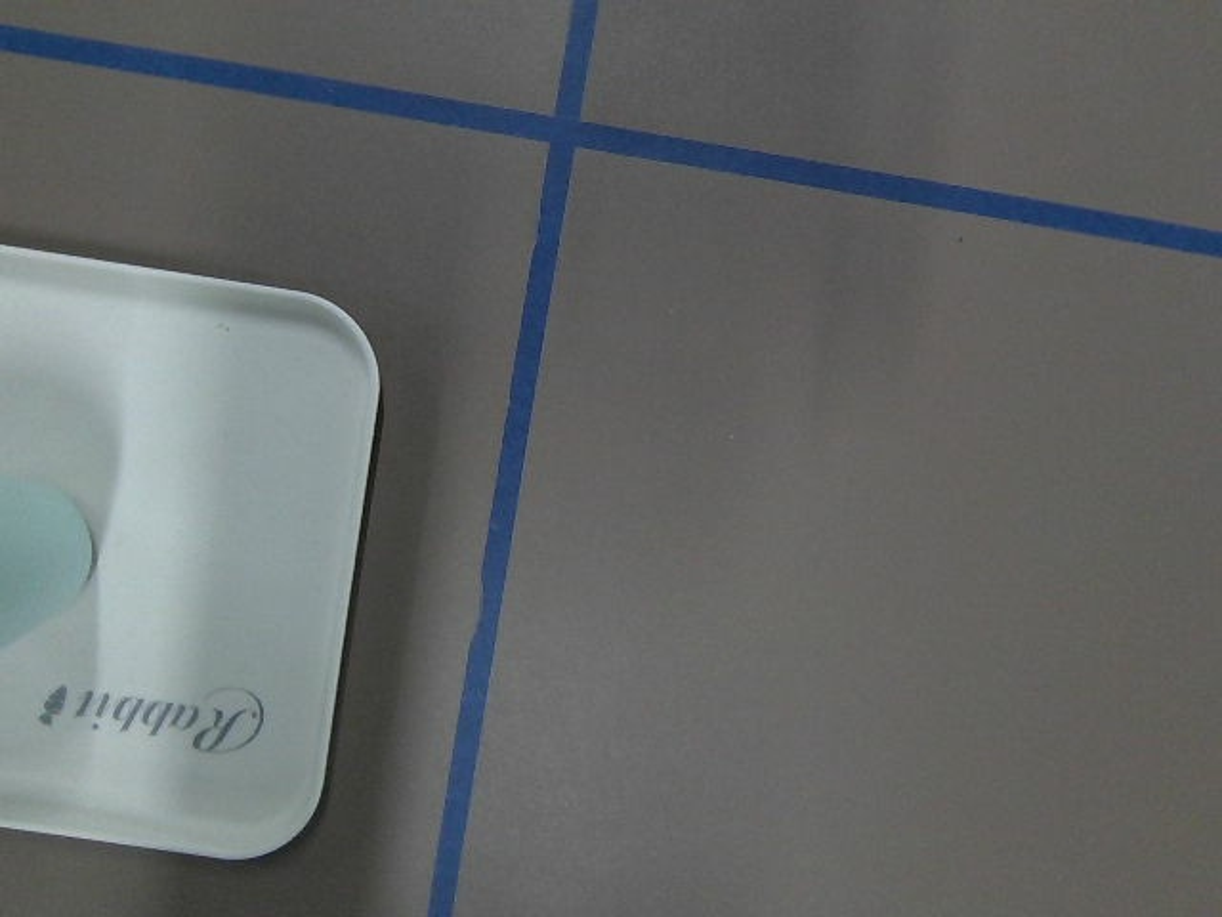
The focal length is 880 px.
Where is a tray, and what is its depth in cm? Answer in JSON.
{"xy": [197, 409], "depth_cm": 34.9}
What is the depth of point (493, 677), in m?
0.361
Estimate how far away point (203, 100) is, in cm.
34.5
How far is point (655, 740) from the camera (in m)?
0.364
